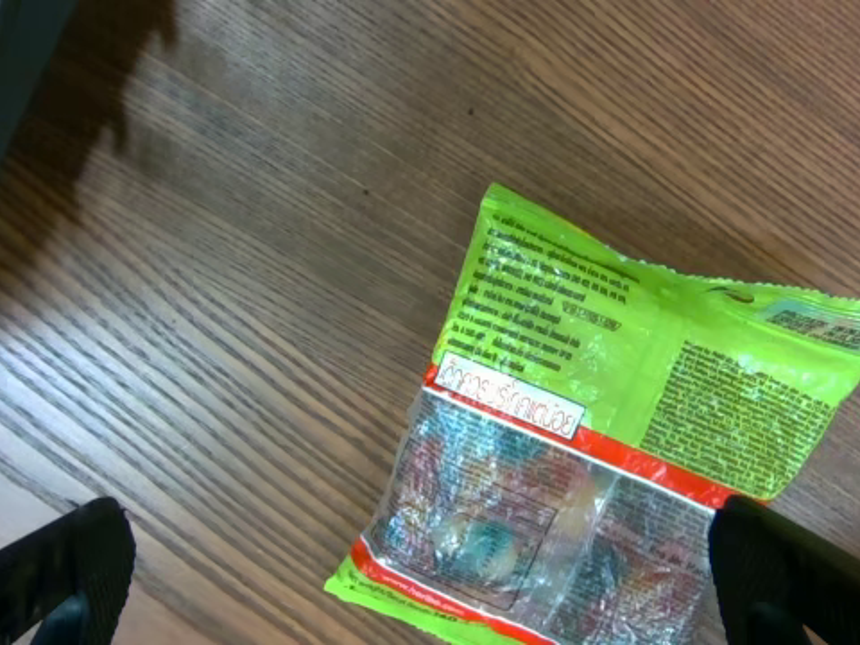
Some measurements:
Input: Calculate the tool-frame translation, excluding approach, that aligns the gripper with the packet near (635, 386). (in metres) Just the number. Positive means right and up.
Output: (0.068, -0.028)
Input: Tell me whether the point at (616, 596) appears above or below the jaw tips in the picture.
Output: below
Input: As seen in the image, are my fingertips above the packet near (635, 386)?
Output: no
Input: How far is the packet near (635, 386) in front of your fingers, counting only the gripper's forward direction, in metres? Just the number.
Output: 0.089
